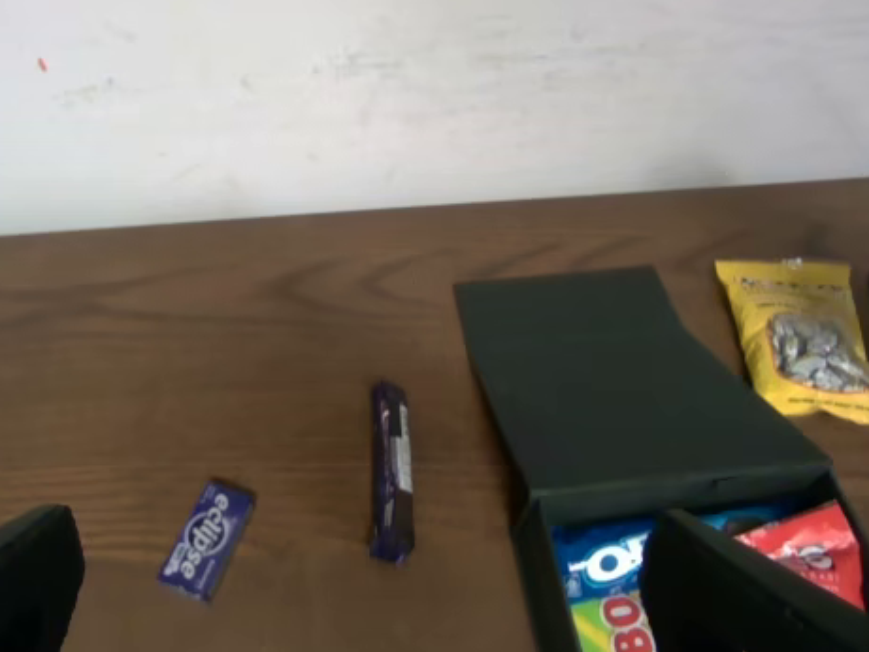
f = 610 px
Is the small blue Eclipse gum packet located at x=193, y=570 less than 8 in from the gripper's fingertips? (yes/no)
No.
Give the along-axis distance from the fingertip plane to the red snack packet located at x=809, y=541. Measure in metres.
0.205 m.
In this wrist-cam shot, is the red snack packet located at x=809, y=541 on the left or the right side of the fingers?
Right.
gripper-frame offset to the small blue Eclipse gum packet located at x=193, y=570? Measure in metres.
Left 0.113 m, down 0.267 m and forward 0.233 m.
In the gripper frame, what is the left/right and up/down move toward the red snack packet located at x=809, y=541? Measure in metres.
Right 0.279 m and down 0.212 m.
